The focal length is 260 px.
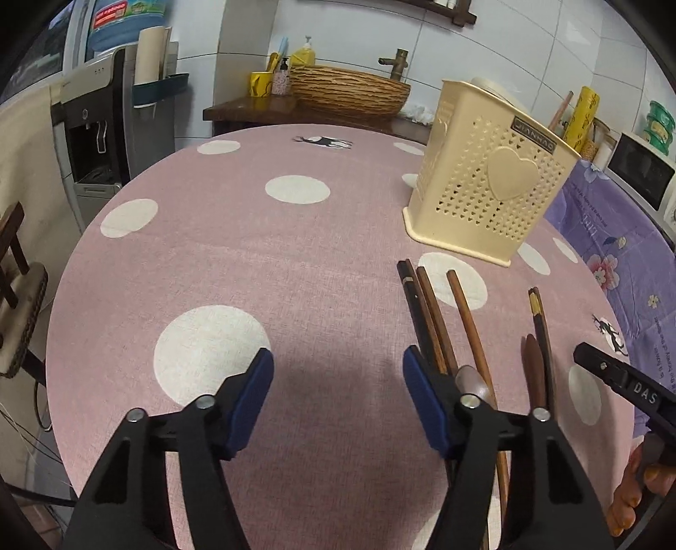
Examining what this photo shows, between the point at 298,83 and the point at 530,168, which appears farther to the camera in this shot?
the point at 298,83

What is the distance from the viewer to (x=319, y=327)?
0.16 metres

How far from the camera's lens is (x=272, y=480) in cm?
9.2

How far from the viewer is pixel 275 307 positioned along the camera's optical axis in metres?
0.16

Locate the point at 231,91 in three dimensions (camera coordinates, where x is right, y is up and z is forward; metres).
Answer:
(-0.364, 0.658, 0.646)

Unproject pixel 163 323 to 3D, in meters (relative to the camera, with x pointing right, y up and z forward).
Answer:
(-0.108, -0.024, 0.133)

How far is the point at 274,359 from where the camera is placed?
0.14m

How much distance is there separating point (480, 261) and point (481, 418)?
218 millimetres

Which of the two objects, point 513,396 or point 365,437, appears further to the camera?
point 513,396

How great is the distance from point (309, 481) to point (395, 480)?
4.2 cm

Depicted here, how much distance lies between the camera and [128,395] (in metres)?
0.10

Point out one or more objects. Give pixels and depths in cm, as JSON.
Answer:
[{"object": "spoon bowl", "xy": [472, 383], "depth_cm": 12.3}]

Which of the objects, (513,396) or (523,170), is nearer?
(513,396)

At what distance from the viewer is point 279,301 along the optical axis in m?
0.16

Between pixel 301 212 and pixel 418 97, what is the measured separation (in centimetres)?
99.4

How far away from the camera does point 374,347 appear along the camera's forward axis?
153 mm

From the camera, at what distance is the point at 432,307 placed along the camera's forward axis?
0.18 metres

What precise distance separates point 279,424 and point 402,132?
2.389 feet
